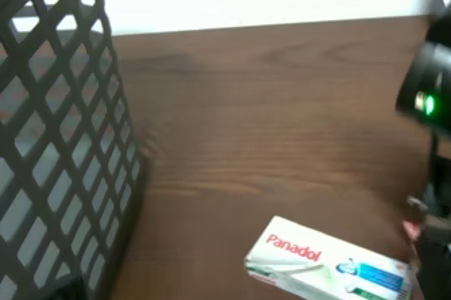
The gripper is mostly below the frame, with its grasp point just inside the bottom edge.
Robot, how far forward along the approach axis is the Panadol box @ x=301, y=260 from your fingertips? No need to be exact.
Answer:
20 cm
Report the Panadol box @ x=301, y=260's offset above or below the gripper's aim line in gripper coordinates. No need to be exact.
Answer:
down 16 cm
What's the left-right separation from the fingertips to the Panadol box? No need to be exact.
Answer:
right 1 cm
